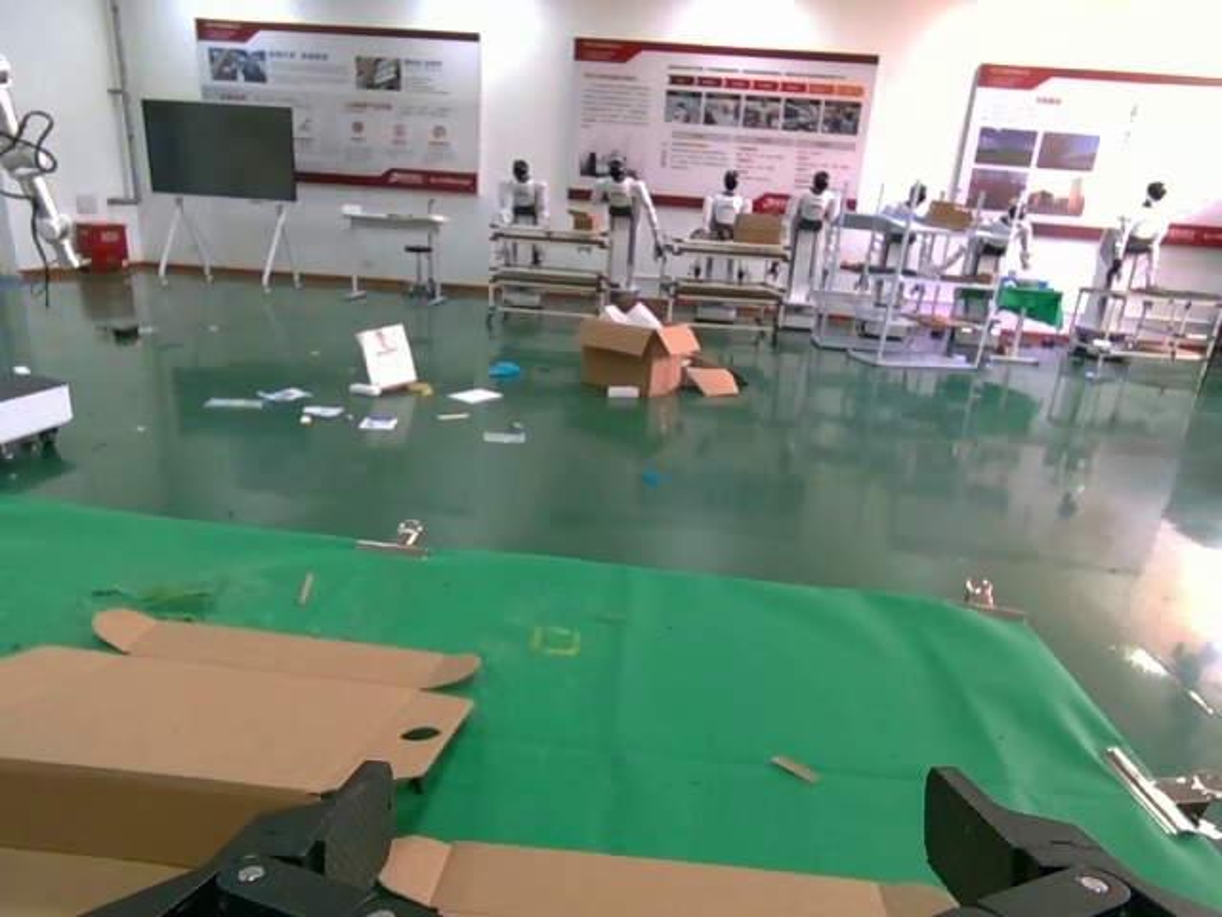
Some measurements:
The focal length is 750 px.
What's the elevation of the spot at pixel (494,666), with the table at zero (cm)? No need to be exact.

0

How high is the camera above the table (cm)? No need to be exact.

34

